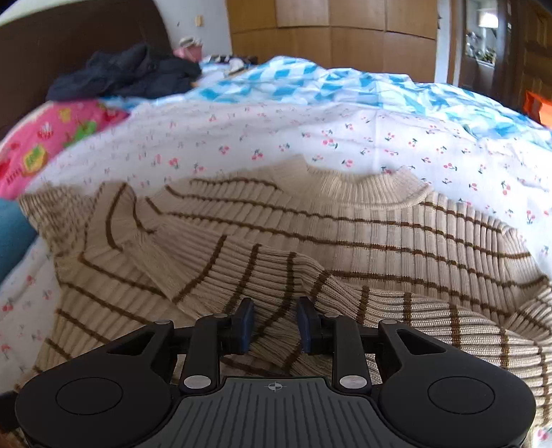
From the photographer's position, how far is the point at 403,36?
1.453 meters

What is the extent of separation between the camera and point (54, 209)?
0.240 m

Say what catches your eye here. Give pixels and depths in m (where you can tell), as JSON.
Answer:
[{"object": "bed", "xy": [276, 137], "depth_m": 0.332}, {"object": "striped sweater", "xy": [311, 251]}, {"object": "folded-over sleeve", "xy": [261, 276], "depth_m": 0.166}]

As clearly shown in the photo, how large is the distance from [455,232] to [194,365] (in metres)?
0.215

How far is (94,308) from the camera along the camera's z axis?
15.5 centimetres

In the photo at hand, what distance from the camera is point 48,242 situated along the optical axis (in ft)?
0.655

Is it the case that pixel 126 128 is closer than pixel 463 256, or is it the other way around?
pixel 463 256

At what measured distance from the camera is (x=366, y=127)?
34.3 cm

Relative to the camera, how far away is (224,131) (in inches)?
15.45

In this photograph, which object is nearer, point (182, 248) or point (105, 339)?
point (105, 339)

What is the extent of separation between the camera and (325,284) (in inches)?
5.84

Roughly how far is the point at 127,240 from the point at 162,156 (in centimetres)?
16.8

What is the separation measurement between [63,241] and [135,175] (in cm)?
14.0

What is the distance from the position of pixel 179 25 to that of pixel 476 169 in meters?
1.804

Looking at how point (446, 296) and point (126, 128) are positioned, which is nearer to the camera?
point (446, 296)

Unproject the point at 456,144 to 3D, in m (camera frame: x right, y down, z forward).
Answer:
(0.233, -0.108, 0.276)

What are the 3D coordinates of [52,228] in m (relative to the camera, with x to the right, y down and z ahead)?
(-0.242, 0.000, 0.213)

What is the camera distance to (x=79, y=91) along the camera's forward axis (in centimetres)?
49.5
